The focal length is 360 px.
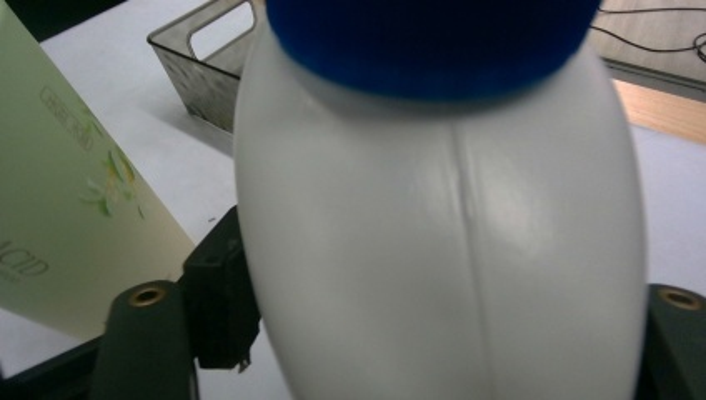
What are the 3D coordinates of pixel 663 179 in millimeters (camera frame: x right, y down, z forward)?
(243, -16, 281)

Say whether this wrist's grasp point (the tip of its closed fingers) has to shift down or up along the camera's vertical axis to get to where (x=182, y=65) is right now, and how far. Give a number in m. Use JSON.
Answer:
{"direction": "up", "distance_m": 0.113}

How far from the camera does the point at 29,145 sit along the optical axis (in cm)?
11.2

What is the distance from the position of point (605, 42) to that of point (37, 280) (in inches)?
75.16

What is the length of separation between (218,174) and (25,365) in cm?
17.2

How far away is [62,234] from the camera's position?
131 mm

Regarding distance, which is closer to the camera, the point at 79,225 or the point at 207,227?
the point at 79,225

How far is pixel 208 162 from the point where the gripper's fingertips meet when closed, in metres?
0.244

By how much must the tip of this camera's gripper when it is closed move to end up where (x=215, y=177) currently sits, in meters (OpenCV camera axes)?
(-0.123, -0.025, 0.190)

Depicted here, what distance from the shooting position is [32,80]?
11.1cm

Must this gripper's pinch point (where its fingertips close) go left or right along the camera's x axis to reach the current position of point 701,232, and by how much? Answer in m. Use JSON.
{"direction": "right", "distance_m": 0.235}

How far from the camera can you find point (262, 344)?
0.725 ft

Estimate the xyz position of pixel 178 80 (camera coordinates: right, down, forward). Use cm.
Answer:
(-15.0, -10.3, 31.3)

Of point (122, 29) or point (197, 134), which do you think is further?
point (122, 29)

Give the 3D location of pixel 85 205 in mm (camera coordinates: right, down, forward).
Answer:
(-100, 2, 135)

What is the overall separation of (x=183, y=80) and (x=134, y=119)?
8.7 cm

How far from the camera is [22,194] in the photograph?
115mm

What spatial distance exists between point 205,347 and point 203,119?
1.020 ft

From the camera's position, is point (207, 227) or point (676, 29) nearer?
point (207, 227)

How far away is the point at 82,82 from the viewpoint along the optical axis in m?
0.394

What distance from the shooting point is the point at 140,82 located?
38.8 cm

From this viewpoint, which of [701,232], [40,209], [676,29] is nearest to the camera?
[40,209]

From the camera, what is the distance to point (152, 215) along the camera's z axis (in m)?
0.176

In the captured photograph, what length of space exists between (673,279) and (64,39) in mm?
658

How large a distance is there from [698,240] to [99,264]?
357 mm

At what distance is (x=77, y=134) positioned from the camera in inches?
5.08

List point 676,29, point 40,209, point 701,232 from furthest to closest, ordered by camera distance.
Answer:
point 676,29
point 701,232
point 40,209
